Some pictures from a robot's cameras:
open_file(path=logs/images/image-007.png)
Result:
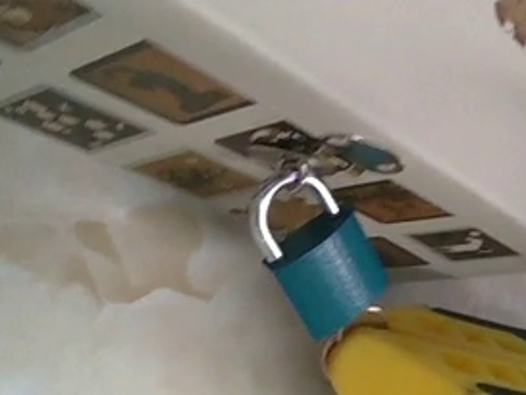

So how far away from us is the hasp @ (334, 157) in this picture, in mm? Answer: 167 millimetres from the camera.
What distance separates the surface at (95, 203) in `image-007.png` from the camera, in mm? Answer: Looks like 199 millimetres.
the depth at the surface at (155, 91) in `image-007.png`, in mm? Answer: About 154 millimetres.
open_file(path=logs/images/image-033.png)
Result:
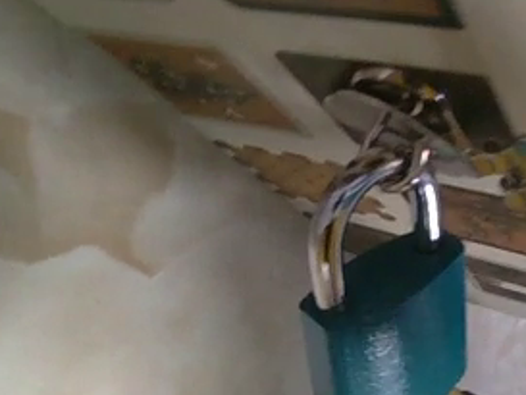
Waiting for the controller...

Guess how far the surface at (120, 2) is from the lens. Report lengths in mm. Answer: I'd estimate 96 millimetres.
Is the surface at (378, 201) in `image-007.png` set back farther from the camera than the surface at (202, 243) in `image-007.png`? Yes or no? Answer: no
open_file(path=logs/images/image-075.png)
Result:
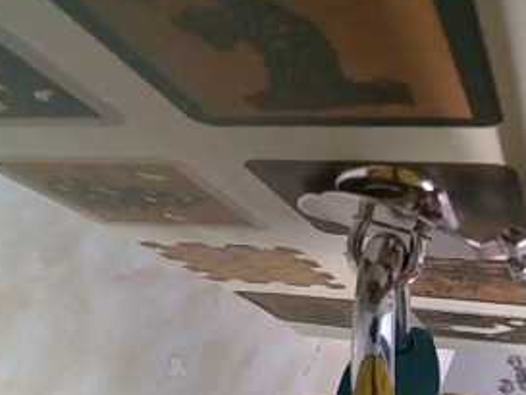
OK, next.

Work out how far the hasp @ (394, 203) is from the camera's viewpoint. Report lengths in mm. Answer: It's about 78 millimetres away.
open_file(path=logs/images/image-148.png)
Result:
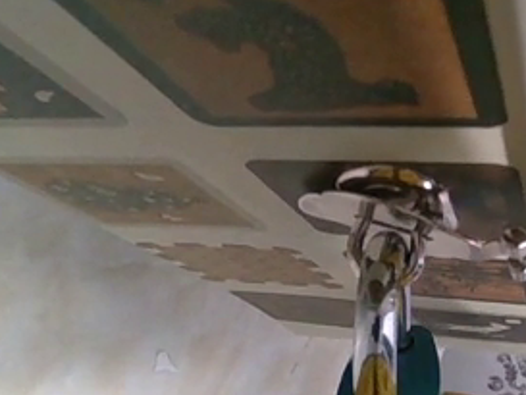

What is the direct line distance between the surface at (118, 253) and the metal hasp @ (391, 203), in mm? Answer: Somewhere around 151 millimetres.
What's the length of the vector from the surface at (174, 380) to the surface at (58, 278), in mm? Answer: Best guess: 82 millimetres.
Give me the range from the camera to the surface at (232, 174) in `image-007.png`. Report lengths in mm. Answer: It's about 193 millimetres away.
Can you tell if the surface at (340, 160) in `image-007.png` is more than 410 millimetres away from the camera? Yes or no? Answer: no
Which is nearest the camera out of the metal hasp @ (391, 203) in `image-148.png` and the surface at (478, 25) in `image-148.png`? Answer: Looks like the surface at (478, 25) in `image-148.png`.
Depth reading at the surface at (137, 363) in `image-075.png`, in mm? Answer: Around 238 millimetres.
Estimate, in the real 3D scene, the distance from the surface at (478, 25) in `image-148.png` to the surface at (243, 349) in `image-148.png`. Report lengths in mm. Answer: They're about 268 millimetres apart.
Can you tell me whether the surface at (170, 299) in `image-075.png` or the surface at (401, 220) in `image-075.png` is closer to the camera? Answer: The surface at (401, 220) in `image-075.png` is closer.
